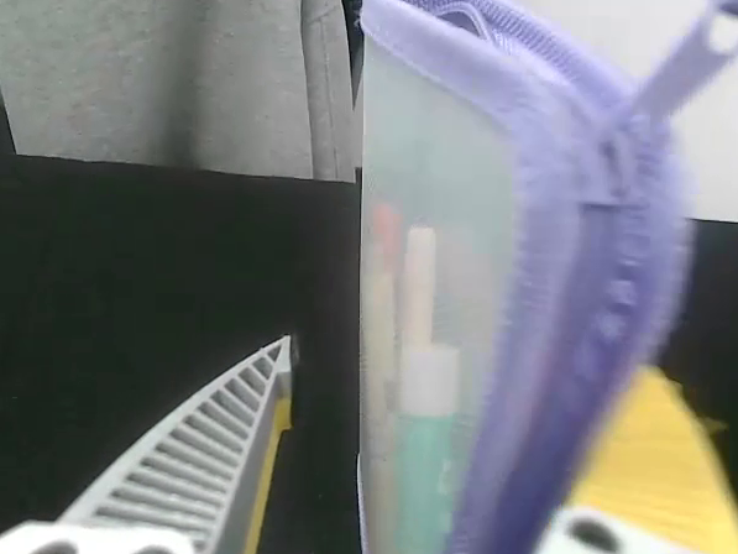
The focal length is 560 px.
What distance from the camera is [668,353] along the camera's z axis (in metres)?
0.396

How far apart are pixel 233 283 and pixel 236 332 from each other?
0.046 metres

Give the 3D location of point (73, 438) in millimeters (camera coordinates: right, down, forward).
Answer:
(-139, 76, 264)

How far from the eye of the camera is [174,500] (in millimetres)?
83

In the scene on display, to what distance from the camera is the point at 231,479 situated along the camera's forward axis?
8.9 centimetres

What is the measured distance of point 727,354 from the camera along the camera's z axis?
39.6 centimetres

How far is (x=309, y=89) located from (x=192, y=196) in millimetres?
158

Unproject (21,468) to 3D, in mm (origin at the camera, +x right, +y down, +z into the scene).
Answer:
(-153, 84, 248)

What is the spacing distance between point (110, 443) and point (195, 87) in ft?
1.095

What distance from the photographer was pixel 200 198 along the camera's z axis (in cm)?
44.9

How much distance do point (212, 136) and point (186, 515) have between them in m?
0.477

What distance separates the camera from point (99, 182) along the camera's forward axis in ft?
1.444

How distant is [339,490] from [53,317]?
192 mm

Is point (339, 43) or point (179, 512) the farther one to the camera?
point (339, 43)

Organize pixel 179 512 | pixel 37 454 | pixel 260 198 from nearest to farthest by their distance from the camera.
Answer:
pixel 179 512 → pixel 37 454 → pixel 260 198

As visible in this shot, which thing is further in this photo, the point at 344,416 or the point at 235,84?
the point at 235,84

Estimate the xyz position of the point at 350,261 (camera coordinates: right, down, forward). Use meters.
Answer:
(-0.014, -0.012, 0.422)

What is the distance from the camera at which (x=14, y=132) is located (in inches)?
18.90

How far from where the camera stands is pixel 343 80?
20.71 inches

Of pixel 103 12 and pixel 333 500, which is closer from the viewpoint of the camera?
pixel 333 500

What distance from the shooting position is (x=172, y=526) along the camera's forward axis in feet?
0.262

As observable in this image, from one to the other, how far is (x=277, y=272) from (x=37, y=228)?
0.166 metres

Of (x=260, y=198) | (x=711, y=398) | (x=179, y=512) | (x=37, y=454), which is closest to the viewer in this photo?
(x=179, y=512)
